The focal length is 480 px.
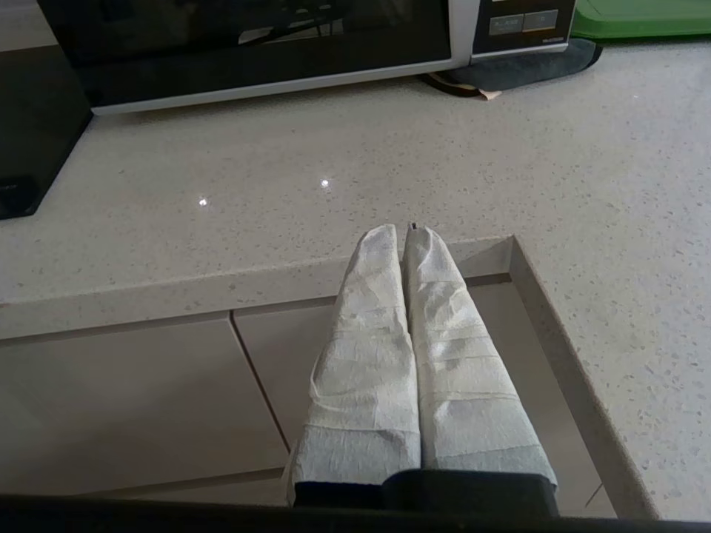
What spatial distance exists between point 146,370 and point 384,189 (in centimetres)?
23.6

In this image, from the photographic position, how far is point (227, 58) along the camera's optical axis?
44.9cm

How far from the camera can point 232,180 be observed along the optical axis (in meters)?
0.43

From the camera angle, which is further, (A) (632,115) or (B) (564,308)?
(A) (632,115)

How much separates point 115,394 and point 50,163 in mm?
242

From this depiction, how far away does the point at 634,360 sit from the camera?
0.26 m

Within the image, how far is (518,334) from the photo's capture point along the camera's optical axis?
13.72 inches

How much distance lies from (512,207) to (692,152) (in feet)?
0.52

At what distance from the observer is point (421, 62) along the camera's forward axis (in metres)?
0.47

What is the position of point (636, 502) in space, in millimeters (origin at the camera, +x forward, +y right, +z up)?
(214, 127, -107)

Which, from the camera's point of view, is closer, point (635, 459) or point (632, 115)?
point (635, 459)

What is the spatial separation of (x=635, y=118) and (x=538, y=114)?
0.08m

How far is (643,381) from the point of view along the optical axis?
0.25 metres

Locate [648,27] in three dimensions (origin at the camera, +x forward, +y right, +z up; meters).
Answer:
(0.520, 0.319, 0.260)

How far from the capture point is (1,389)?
0.37 m

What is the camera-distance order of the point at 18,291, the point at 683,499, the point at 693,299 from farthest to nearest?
the point at 18,291, the point at 693,299, the point at 683,499

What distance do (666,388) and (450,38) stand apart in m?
0.35

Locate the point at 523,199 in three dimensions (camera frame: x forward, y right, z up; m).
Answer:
(0.361, 0.126, 0.050)

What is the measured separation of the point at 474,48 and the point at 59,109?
45.3cm

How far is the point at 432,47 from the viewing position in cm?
46.1

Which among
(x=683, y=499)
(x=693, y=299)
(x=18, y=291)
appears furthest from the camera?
(x=18, y=291)

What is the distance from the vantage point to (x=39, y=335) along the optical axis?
339 mm
